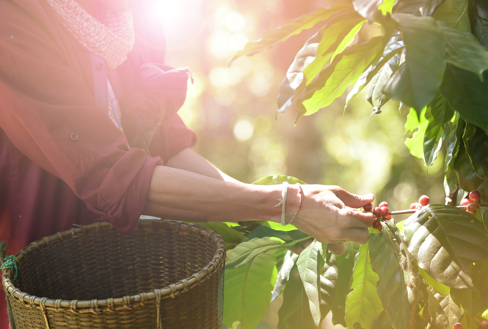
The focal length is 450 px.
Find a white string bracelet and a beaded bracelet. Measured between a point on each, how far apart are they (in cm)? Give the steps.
White string bracelet: pixel (282, 202), depth ≈ 65.9 cm
Beaded bracelet: pixel (299, 204), depth ≈ 65.8 cm
Gap across the image ≈ 2.4 cm
Depth gap = 65.9 - 65.8 = 0.1 cm
Distance = sqrt(gap across the image^2 + depth gap^2) = sqrt(2.4^2 + 0.1^2) = 2.4 cm
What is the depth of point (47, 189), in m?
0.744
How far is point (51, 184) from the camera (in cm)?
74.6
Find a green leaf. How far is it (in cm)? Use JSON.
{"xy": [290, 30], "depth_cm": 53.0}
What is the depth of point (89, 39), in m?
0.756
